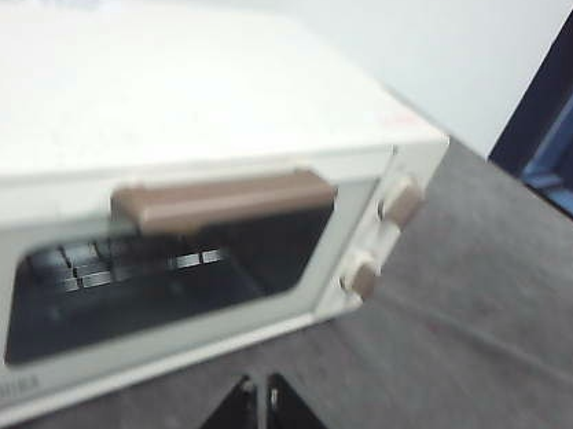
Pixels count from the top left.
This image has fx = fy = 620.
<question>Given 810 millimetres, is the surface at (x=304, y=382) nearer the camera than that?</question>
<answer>yes</answer>
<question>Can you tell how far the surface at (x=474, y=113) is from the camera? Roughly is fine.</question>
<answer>1603 millimetres</answer>
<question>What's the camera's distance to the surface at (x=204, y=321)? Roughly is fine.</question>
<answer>430 millimetres</answer>
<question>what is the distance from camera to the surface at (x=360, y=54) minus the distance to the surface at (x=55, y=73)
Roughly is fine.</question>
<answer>844 millimetres</answer>
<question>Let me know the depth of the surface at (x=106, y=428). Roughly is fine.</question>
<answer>409 millimetres</answer>
